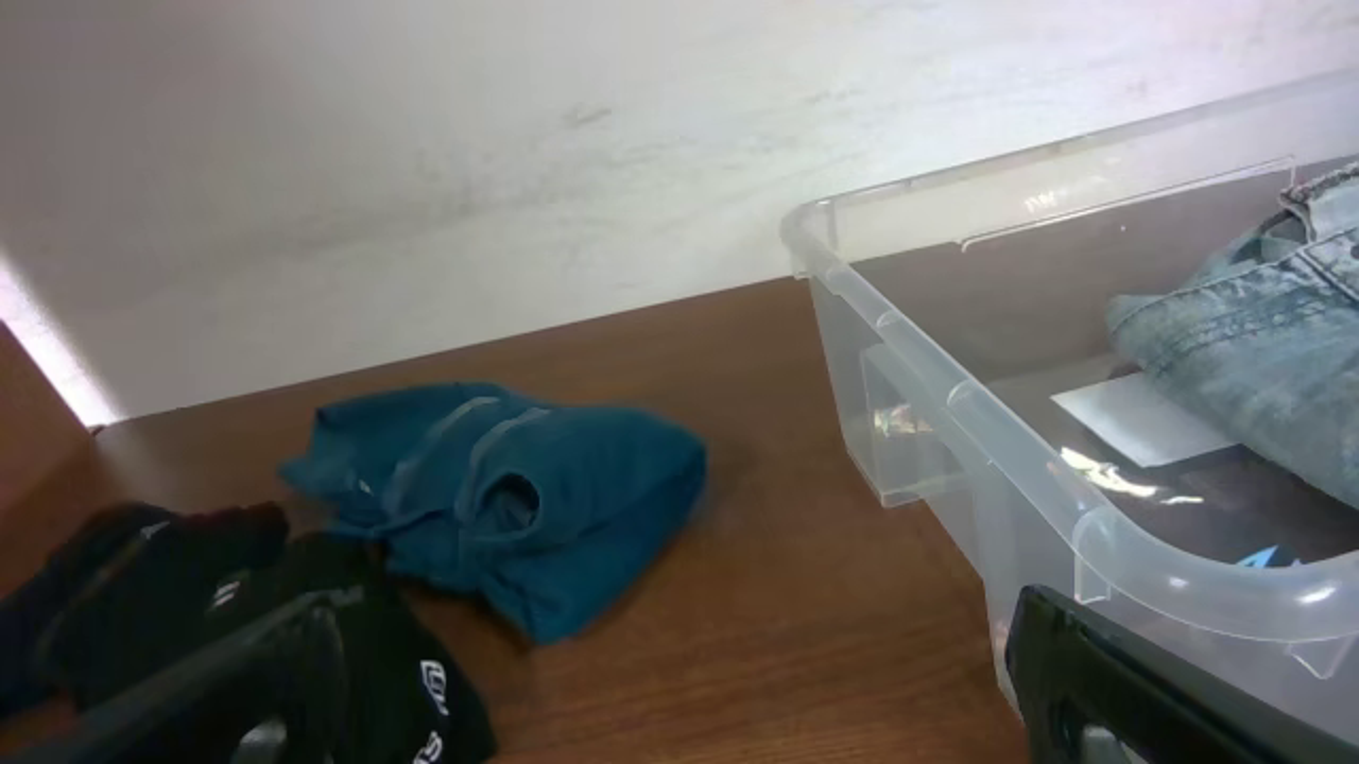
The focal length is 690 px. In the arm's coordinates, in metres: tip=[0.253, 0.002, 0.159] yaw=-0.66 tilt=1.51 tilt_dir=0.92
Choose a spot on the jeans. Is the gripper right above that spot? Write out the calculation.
Jeans: at (1253, 351)
Going straight down, the gripper lands: below the picture
Error right in the picture ≈ 0.244 m
Error up in the picture ≈ 0.211 m
Picture right, in the arm's axes = (cos(yaw), sin(yaw)) = (cos(-0.66), sin(-0.66)) = (0.790, -0.613)
Picture up, in the arm's axes = (-sin(yaw), cos(yaw)) = (0.613, 0.790)
Move = error right · picture right + error up · picture up = 0.244 · (0.790, -0.613) + 0.211 · (0.613, 0.790) = (0.322, 0.017) m
Target = tip + move = (0.253, 0.002) + (0.322, 0.017) = (0.575, 0.019) m
Length of the move = √(0.322² + 0.017²) = 0.322 m
Lined up (within 0.02 m)? 0.322 ≥ 0.02, so no
